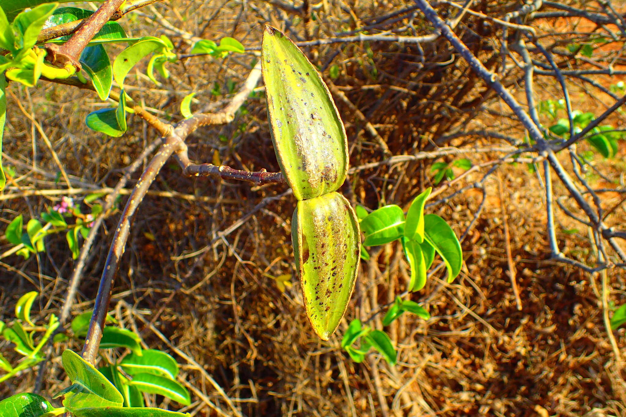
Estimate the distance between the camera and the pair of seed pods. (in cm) 22.6 cm.
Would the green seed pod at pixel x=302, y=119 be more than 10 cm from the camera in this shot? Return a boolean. true
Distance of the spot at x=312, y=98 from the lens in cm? About 24.1 cm.
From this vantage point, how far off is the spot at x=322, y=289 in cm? Depth: 24.4 cm.
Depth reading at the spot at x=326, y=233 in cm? Roughly 23.7 cm.
